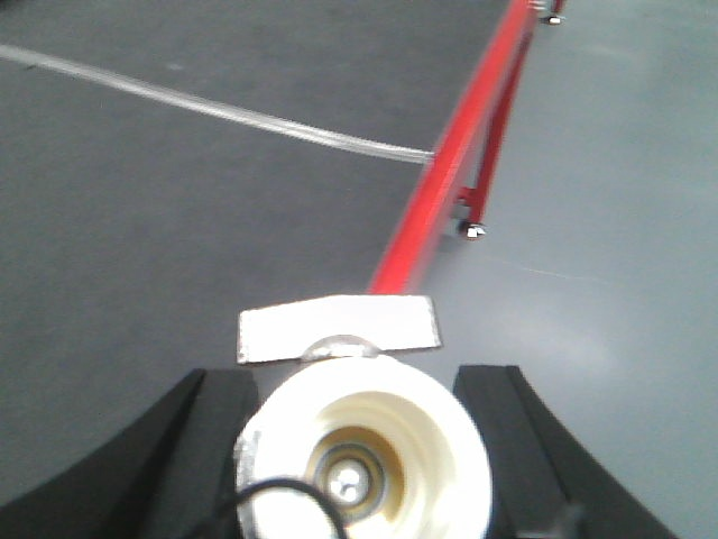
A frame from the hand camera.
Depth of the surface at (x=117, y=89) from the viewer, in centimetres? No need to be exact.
Somewhere near 82 centimetres.

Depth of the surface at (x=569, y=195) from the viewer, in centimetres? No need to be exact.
Somewhere near 188 centimetres.

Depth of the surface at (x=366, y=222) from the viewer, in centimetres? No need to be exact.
Somewhere near 66 centimetres.

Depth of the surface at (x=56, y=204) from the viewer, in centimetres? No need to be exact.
Somewhere near 68 centimetres.

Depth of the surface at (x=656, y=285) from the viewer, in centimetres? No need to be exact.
Somewhere near 164 centimetres.

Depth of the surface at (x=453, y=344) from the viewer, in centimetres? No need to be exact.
Somewhere near 153 centimetres.

